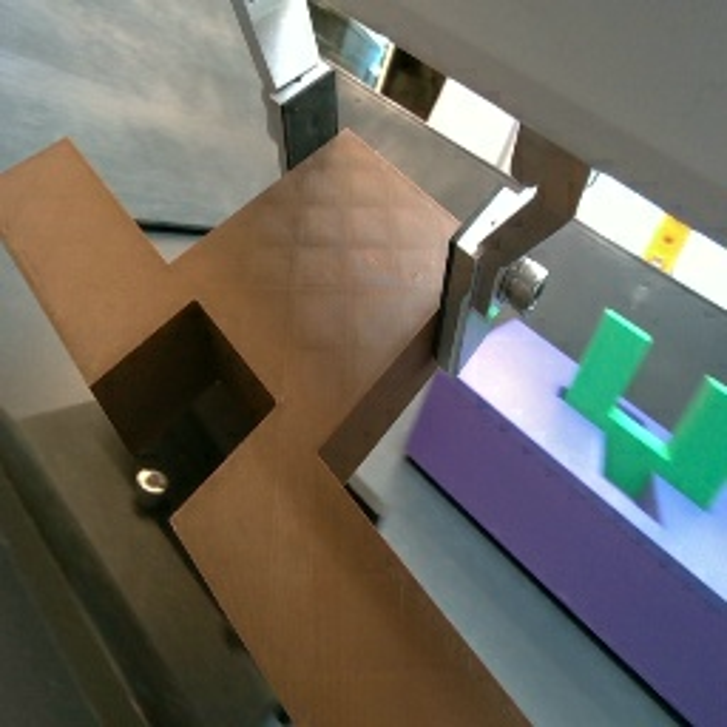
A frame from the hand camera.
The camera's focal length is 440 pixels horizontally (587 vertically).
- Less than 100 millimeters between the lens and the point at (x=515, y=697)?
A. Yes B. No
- B.
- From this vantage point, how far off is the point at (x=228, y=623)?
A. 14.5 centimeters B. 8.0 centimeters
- A.
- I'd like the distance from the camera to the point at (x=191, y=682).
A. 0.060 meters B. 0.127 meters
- B.
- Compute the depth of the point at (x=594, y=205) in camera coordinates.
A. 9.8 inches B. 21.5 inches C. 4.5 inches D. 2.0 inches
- B.
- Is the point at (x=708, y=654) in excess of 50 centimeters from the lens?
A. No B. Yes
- A.
